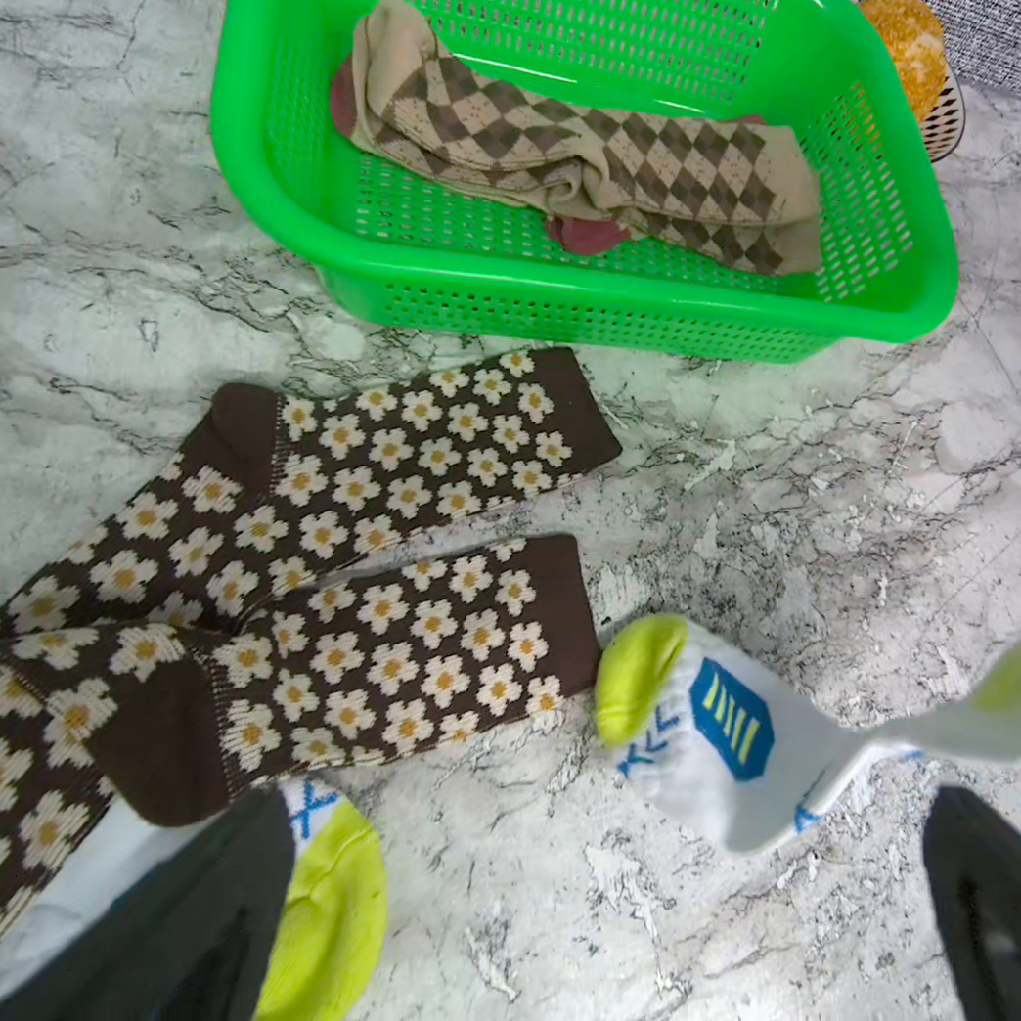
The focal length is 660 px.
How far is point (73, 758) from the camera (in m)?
0.215
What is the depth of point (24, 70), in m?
0.330
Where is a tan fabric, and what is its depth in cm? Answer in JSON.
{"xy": [708, 186], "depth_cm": 41.8}
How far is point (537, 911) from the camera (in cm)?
27.1
